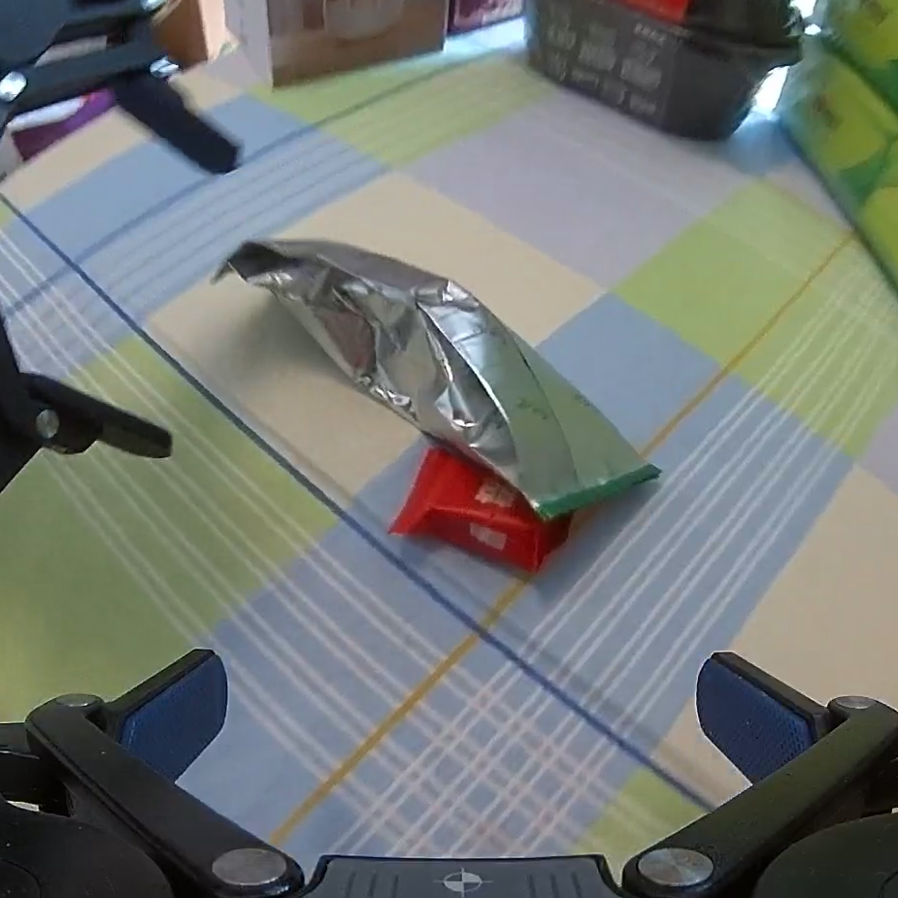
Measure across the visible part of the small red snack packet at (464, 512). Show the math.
True size ≈ 5.5 cm
Edge pixels: (411, 487), (550, 554)
Size in the image = √((550 − 411)² + (554 − 487)²) = 154 px
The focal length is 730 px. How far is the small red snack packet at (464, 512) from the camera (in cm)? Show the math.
Depth = focal length × true size ÷ size in the image = 730 × 5.5 ÷ 154 = 26.1 cm
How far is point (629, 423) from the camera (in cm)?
30.0
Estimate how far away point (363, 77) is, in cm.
44.0
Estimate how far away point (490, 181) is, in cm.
38.2
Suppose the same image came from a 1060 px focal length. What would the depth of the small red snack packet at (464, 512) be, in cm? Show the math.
Depth = focal length × true size ÷ size in the image = 1060 × 5.5 ÷ 154 = 37.9 cm
